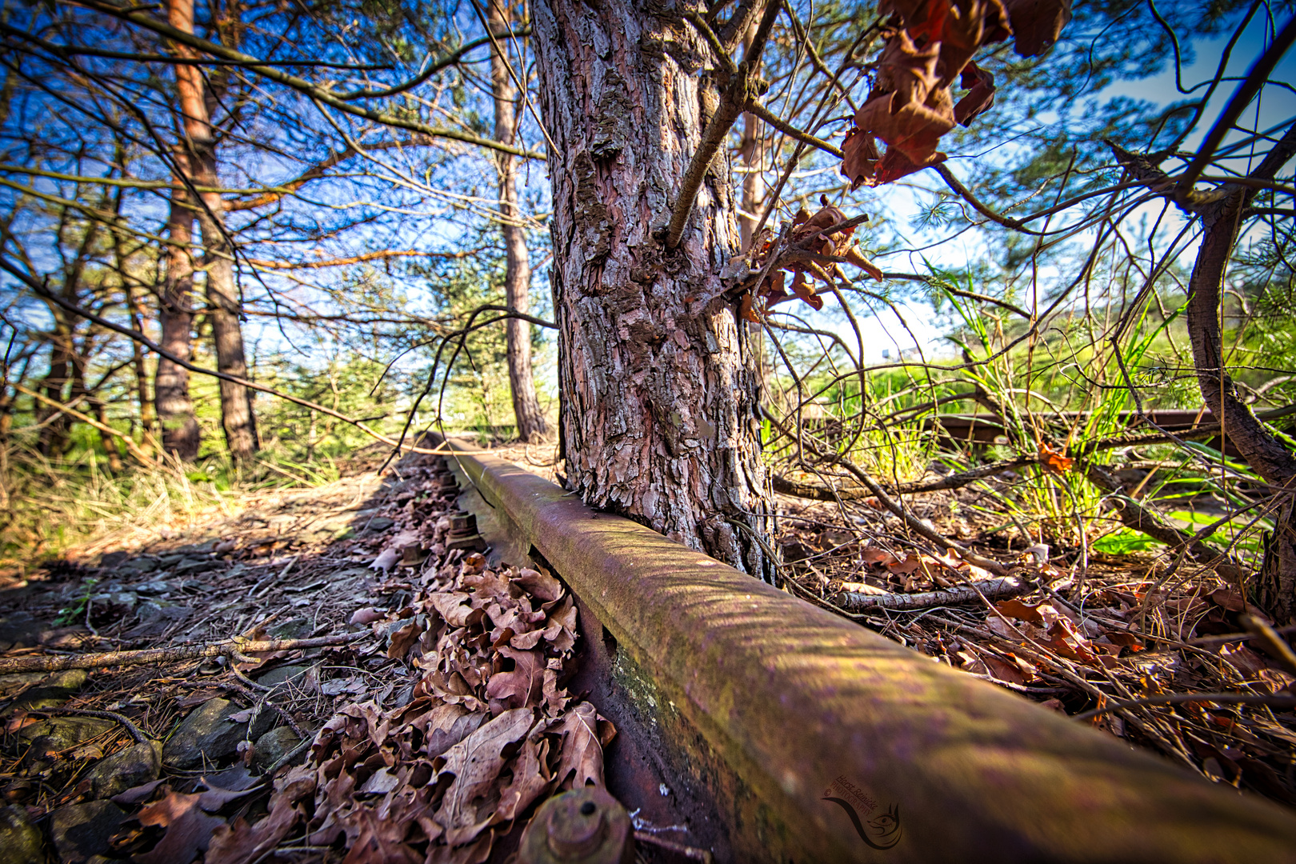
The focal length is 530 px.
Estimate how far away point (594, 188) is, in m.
0.424
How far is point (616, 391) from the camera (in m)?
0.419
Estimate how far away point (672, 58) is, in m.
0.433
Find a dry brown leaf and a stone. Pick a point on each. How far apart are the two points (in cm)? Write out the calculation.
Dry brown leaf: at (477, 774), depth ≈ 28.7 cm
Stone: at (210, 734), depth ≈ 39.2 cm
Offset across the image ≈ 23.4 cm
Depth offset = 39.2 - 28.7 = 10.5 cm
Total distance = sqrt(offset across the image^2 + depth offset^2) = sqrt(23.4^2 + 10.5^2) = 25.6 cm
